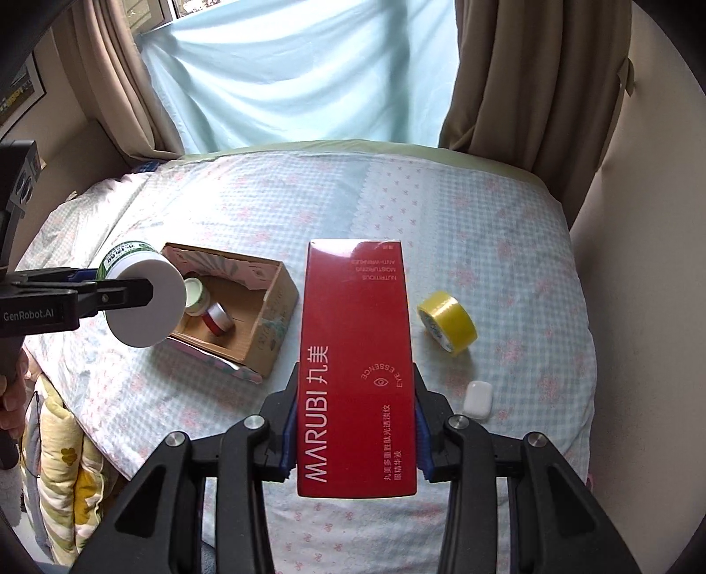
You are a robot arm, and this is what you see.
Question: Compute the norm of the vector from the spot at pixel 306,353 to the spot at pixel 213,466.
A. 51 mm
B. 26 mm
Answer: A

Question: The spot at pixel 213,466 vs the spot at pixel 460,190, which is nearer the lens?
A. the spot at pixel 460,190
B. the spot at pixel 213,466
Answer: B

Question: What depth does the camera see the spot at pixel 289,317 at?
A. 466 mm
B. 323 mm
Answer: A

